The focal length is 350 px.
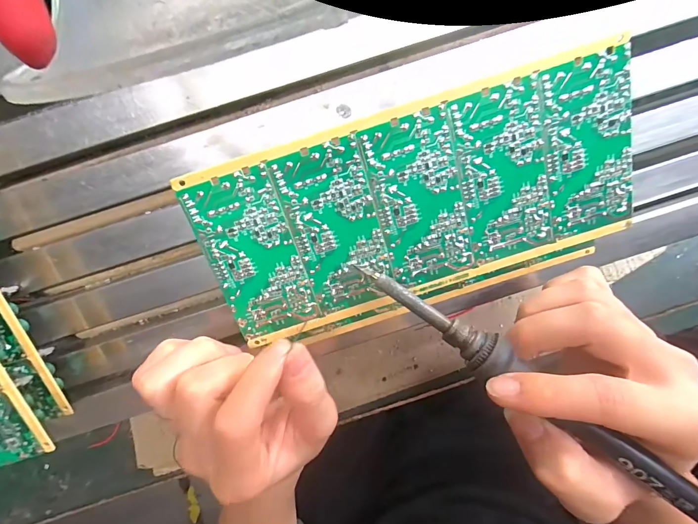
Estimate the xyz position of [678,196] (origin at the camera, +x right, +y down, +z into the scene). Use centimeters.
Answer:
(22.0, -4.4, 23.4)

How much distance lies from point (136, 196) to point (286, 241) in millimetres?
107

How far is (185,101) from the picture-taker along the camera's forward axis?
0.652 ft

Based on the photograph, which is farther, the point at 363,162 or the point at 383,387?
the point at 383,387

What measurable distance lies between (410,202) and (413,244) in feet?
0.07

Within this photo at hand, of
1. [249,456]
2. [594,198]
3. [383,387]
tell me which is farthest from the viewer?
[383,387]

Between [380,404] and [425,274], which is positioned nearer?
[425,274]

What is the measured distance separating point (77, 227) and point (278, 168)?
0.471 feet

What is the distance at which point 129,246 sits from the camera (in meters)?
0.22

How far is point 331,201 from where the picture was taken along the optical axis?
0.17 meters

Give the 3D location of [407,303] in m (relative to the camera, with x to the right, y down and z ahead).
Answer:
(0.029, 0.020, 0.174)

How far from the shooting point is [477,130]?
0.547 feet

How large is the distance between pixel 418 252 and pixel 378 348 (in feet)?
0.40

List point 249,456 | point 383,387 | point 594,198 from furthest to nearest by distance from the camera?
point 383,387
point 594,198
point 249,456

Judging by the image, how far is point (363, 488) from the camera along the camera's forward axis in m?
0.44

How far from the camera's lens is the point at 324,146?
0.16 metres

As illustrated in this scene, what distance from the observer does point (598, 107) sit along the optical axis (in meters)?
0.17

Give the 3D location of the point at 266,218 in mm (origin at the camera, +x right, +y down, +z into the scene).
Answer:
(-40, -21, 172)

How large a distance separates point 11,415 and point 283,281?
16.9 cm

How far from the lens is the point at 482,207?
180mm

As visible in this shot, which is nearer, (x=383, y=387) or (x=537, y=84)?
(x=537, y=84)

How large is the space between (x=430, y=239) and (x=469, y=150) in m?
0.05

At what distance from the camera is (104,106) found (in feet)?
0.64
